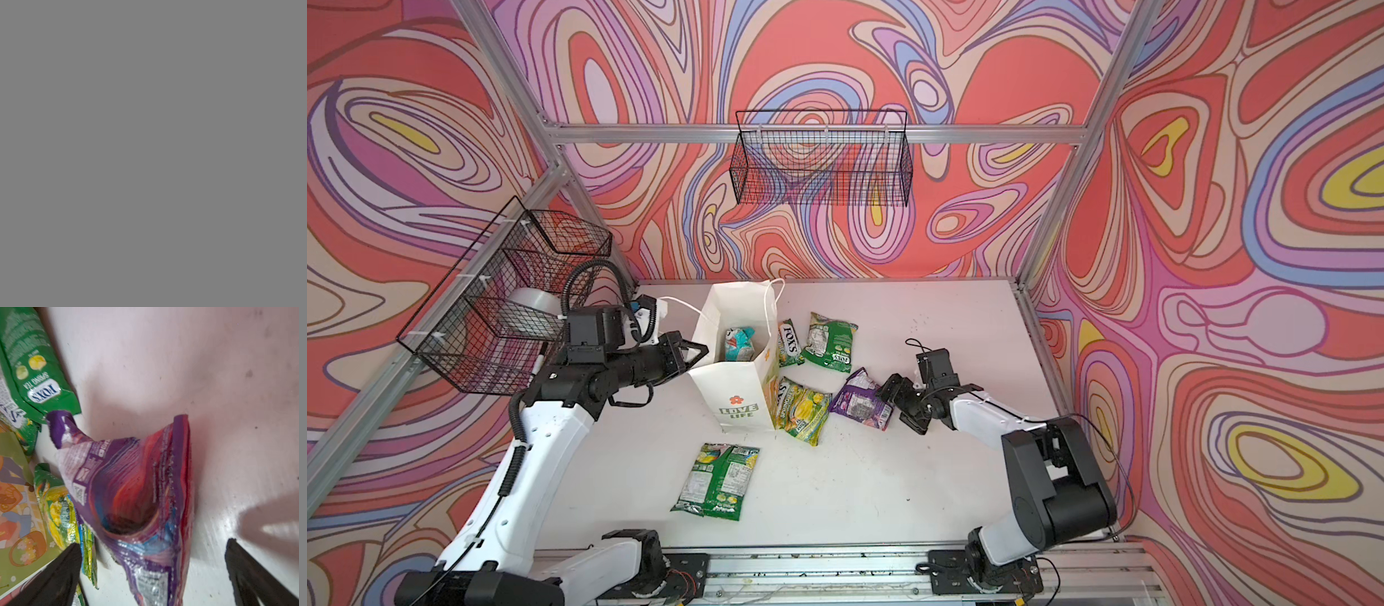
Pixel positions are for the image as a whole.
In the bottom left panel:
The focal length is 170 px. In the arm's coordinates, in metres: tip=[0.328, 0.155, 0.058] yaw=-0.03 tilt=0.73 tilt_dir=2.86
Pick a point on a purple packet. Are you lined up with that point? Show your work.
Purple packet: at (135, 493)
Spot straight below the gripper: (148, 551)
Gap right in the picture ~ -0.009 m
Gap up in the picture ~ 0.032 m
Picture right, in the arm's axes = (cos(yaw), sin(yaw)) = (cos(-0.03), sin(-0.03)) = (1.000, -0.030)
Picture up, in the arm's axes = (-sin(yaw), cos(yaw)) = (0.030, 1.000)
Move = gap right * picture right + gap up * picture up = -0.009 * (1.000, -0.030) + 0.032 * (0.030, 1.000) = (-0.008, 0.032) m
Target = tip + move = (0.328, 0.155) + (-0.008, 0.032) = (0.320, 0.187) m
Length of the move = sqrt((-0.008)**2 + 0.032**2) = 0.033 m
Lined up (within 0.02 m)? 0.033 >= 0.02, so no
